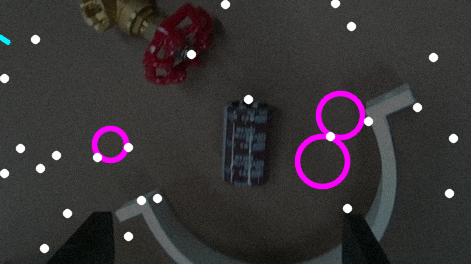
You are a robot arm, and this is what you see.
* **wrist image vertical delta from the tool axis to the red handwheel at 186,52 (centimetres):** 7.7 up
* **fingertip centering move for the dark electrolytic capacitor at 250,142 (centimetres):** 0.9 right, then 2.6 up
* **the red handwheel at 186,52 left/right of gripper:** left
